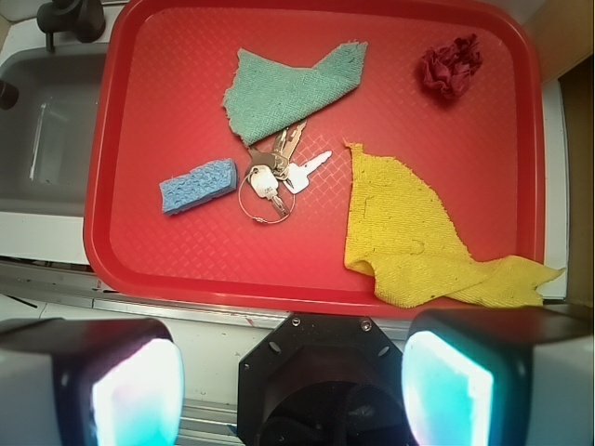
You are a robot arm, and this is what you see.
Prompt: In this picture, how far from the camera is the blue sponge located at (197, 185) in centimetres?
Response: 27.2 cm.

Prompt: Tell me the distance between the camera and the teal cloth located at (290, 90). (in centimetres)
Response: 28.3 cm.

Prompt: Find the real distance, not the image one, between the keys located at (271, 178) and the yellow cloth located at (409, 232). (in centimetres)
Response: 13.3 cm.

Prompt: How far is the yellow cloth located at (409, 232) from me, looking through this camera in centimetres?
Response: 27.1 cm.

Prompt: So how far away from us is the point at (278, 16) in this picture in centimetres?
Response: 29.7 cm.

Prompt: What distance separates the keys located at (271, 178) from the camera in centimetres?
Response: 27.8 cm.

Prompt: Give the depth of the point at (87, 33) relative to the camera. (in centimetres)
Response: 29.9 cm.

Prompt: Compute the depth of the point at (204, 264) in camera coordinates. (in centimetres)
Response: 28.3 cm.

